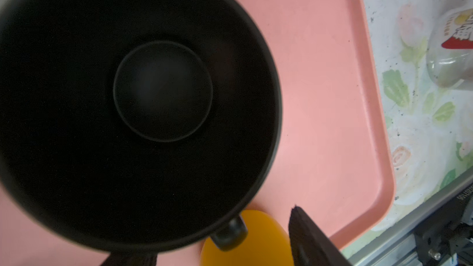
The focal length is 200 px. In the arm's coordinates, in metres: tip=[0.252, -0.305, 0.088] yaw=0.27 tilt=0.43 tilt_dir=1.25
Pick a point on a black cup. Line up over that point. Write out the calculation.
Black cup: at (128, 106)
Going straight down, the gripper lands at: (224, 221)
Offset right in the picture ≈ -0.053 m
Offset up in the picture ≈ 0.048 m
Picture right, in the arm's axes = (cos(yaw), sin(yaw)) = (cos(0.27), sin(0.27)) = (0.964, 0.267)
Picture up, in the arm's axes = (-sin(yaw), cos(yaw)) = (-0.267, 0.964)
Move = offset right × picture right + offset up × picture up = -0.053 × (0.964, 0.267) + 0.048 × (-0.267, 0.964) = (-0.064, 0.032) m
Target = tip + move = (0.252, -0.305) + (-0.064, 0.032) = (0.188, -0.273) m
Length of the move = √((-0.064)² + 0.032²) = 0.072 m
Already lined up (within 0.02 m)? 0.072 ≥ 0.02, so no
